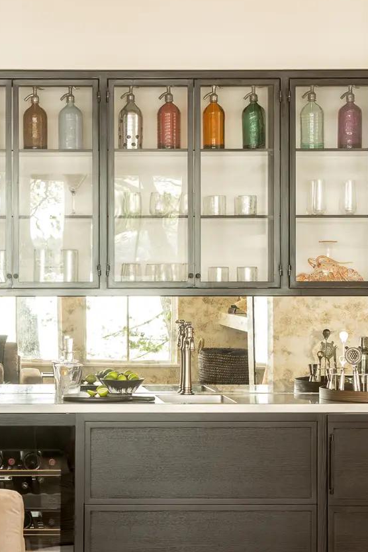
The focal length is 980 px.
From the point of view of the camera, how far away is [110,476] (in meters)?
4.47

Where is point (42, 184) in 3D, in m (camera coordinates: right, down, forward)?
(-0.68, -0.44, 4.75)

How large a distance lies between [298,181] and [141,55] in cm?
99

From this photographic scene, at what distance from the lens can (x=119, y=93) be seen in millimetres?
4779

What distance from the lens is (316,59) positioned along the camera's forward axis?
4850 mm

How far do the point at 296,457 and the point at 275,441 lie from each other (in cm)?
12

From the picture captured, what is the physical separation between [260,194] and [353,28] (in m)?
0.96

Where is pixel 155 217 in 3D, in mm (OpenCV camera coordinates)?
(-136, -284, 4759)

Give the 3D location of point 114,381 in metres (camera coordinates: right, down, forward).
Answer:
(-0.33, 0.50, 4.65)

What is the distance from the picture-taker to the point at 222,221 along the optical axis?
479cm

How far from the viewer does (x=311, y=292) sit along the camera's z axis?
15.4 feet

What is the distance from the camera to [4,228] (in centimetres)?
472

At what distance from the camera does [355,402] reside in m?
4.54

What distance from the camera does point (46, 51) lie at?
15.8 feet

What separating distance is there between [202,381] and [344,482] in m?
0.94

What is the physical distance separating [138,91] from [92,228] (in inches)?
28.0

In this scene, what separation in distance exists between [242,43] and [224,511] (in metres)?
2.25

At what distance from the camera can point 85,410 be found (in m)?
4.51
